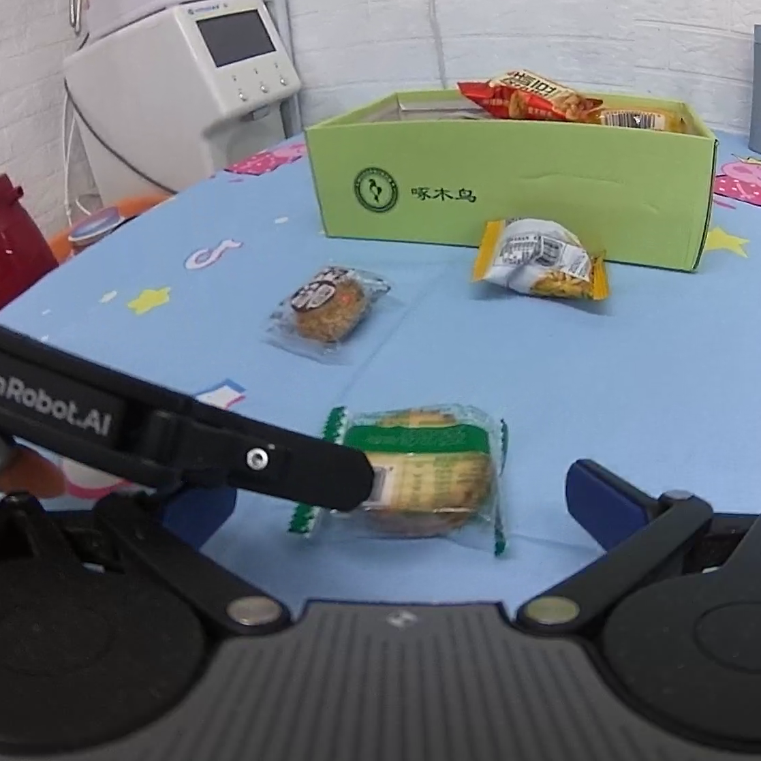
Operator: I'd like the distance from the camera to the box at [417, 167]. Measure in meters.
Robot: I'd estimate 0.334 m.
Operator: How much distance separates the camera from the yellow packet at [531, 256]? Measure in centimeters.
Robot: It's 28.5 cm away.
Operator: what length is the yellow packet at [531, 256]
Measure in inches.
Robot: Roughly 3.1 in.
